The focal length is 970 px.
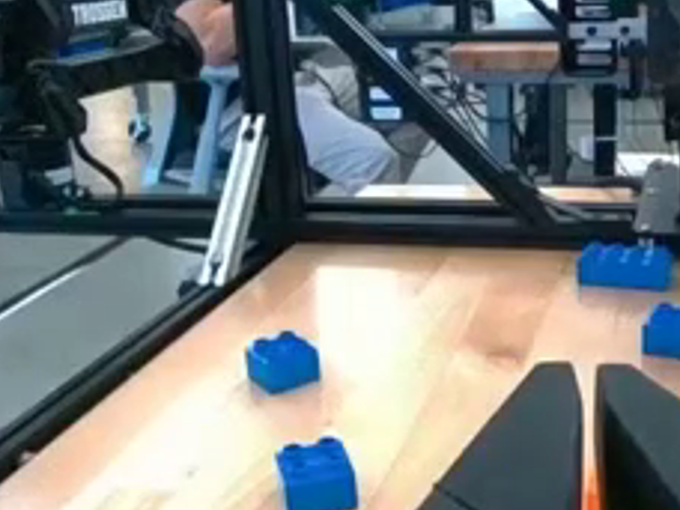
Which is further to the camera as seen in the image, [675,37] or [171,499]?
[675,37]

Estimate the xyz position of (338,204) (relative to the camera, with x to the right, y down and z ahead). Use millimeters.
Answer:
(3, -46, 886)

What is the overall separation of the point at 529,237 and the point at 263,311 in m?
0.231

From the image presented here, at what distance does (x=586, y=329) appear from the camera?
0.609 m

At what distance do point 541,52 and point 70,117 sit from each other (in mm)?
1420

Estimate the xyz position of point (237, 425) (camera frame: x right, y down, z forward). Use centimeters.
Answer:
(-5.2, 9.2, 54.1)

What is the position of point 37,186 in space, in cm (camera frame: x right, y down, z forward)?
(-27.1, -6.4, 94.6)

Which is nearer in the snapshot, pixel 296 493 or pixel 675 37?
pixel 296 493

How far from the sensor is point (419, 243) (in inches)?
32.10

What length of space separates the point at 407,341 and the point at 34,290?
326.6cm

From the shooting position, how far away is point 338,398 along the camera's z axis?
55.8cm

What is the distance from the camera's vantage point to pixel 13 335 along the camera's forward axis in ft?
11.065

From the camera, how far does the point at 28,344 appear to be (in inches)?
128.90

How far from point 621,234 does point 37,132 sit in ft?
1.767

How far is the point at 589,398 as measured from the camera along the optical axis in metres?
0.519

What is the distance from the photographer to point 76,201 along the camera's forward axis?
961 mm

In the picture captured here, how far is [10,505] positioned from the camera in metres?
0.489

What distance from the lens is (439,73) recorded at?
7.293 ft

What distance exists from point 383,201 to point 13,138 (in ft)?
1.117

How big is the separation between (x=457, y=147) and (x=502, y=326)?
0.204 meters
